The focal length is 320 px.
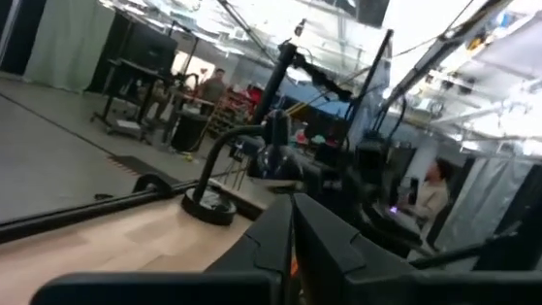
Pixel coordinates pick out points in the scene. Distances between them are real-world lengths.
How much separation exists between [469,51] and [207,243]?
11.979ft

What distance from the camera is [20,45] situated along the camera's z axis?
3498mm

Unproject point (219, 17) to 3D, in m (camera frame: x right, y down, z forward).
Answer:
(-0.676, -1.759, 4.080)

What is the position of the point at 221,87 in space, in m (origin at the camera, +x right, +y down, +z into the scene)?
(-0.589, -0.765, 3.710)

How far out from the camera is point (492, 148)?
3.705m

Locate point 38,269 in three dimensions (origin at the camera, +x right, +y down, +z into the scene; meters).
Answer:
(-0.240, 0.121, 0.314)

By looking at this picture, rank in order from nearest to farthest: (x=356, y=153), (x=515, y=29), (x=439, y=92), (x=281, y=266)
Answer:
(x=281, y=266), (x=356, y=153), (x=515, y=29), (x=439, y=92)

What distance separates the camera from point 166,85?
3629 millimetres

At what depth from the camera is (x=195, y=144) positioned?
3.602 meters

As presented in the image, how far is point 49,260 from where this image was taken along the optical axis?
0.330 metres

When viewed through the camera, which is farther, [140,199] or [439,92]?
[439,92]

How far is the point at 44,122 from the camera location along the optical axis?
2798 millimetres

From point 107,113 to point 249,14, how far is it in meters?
2.134

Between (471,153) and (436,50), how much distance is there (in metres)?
1.594

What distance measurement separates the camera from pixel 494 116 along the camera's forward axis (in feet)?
11.941

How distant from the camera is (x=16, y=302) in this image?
0.894 feet

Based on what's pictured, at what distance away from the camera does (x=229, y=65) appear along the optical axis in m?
3.979

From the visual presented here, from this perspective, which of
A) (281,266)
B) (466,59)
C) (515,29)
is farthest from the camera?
(466,59)

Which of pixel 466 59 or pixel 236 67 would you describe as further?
pixel 236 67

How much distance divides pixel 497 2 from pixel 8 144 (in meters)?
3.617

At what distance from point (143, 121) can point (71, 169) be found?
4.848ft

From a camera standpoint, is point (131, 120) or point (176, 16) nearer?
point (131, 120)

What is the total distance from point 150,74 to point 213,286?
3880mm
